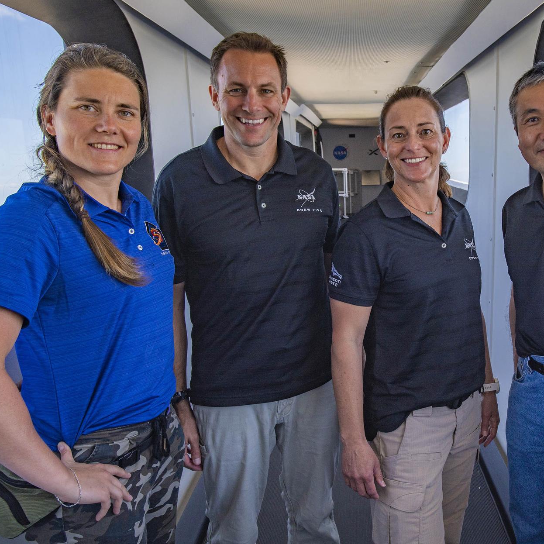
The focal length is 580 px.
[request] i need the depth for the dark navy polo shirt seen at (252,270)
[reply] 1.54 meters
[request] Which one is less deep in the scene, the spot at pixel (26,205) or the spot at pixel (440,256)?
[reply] the spot at pixel (26,205)
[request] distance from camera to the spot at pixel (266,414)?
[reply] 1.62 meters
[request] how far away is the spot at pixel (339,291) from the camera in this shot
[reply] 1.45 meters
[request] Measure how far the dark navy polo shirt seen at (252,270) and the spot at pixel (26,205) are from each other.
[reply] 0.62 meters
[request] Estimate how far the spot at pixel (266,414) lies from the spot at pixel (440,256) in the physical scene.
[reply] 0.65 meters
